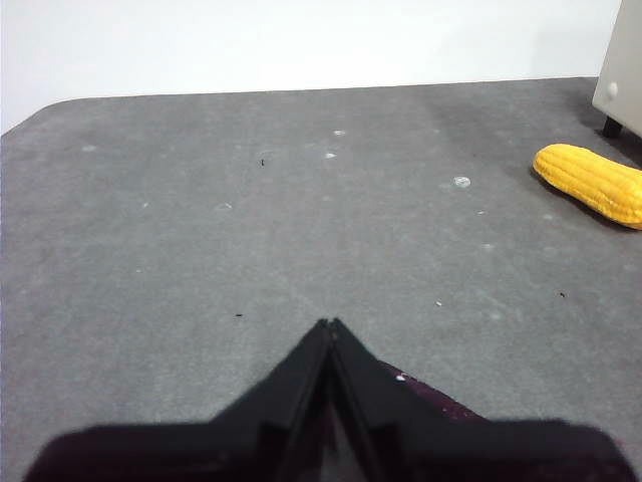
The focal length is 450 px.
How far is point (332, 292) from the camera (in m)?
0.319
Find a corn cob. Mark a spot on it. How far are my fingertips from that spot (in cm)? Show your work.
Where the fingertips would meet: at (332, 351), depth: about 12.3 cm
Corn cob: at (592, 183), depth: about 38.2 cm
Ahead = object depth - fingertip depth = 38.2 - 12.3 = 25.9 cm
Right of the fingertips: about 21.9 cm
Down from the fingertips: about -7.8 cm
Total distance = sqrt(ahead^2 + right^2 + down^2) = sqrt(25.9^2 + 21.9^2 + (-7.8)^2) = 34.8 cm
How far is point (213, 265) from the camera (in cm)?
34.8
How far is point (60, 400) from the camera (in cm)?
25.2
